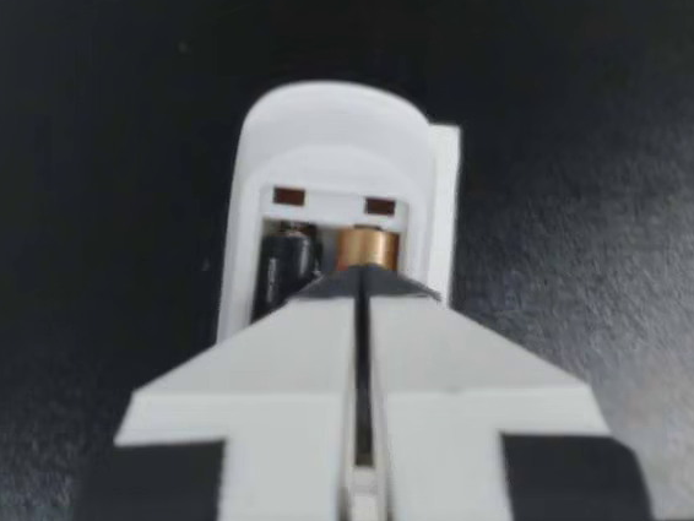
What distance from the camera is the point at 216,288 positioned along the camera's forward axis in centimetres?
20.0

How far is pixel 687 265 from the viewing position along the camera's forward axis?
0.200 m

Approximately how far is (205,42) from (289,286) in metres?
0.076

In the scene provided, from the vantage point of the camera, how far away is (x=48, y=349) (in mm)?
199

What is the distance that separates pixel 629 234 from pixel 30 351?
15.6cm

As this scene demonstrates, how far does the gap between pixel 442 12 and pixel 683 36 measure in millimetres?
64

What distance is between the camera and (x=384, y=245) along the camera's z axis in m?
0.170

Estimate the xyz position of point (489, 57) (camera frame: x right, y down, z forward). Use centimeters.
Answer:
(3.7, -5.3, 20.2)

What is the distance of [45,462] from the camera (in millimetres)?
198

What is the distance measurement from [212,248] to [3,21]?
8.1cm

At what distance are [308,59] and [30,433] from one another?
0.118 metres

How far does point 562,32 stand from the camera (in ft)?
0.663

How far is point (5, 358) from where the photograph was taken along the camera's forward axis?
0.654 feet

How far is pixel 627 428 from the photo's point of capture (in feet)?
0.651

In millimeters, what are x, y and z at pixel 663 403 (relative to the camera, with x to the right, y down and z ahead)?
(81, 37, 199)

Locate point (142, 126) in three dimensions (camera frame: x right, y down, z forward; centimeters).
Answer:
(-5.2, -3.4, 20.1)

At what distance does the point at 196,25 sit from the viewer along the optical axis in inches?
8.00
